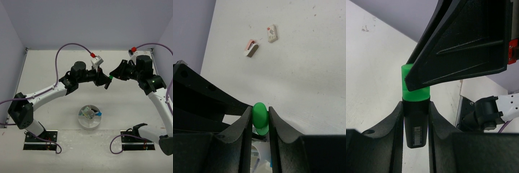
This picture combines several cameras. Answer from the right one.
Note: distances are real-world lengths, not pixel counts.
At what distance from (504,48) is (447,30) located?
0.043m

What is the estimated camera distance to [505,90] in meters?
0.750

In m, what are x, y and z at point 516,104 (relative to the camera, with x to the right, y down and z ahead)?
(0.218, 0.046, 0.373)

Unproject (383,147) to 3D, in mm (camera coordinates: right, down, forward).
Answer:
(-21, 26, 58)

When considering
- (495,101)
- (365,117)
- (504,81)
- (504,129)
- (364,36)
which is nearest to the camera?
(365,117)

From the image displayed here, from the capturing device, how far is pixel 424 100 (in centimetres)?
13.2

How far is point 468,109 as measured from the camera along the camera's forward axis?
1.815ft

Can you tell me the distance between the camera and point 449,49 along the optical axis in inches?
4.26

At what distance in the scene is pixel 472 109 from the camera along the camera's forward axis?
56.4 centimetres

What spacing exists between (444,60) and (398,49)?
0.467 meters

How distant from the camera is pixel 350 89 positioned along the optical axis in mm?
377

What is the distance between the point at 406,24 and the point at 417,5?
3.74 inches

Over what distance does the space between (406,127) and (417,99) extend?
41mm

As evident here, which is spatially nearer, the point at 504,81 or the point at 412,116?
the point at 412,116

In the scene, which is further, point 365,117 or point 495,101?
point 495,101

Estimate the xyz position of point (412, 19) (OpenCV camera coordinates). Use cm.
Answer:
(-8.7, -28.2, 59.2)

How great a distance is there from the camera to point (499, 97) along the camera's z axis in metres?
0.403

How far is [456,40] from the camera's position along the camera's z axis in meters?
0.107

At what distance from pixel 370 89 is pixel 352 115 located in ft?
0.294

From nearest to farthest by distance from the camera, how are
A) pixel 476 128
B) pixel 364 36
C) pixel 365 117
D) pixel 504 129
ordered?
pixel 365 117 < pixel 476 128 < pixel 364 36 < pixel 504 129

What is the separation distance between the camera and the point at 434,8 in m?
0.538

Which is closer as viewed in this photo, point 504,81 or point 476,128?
point 476,128

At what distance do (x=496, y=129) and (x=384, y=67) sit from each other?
0.488 metres
